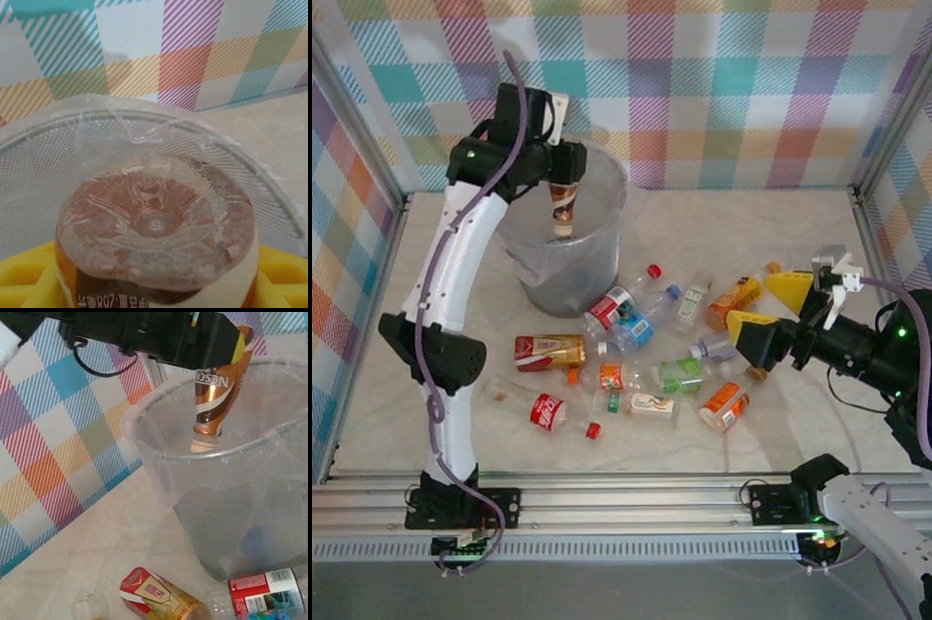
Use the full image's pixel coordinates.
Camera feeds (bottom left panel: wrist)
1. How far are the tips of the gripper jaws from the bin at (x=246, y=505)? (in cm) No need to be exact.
40 centimetres
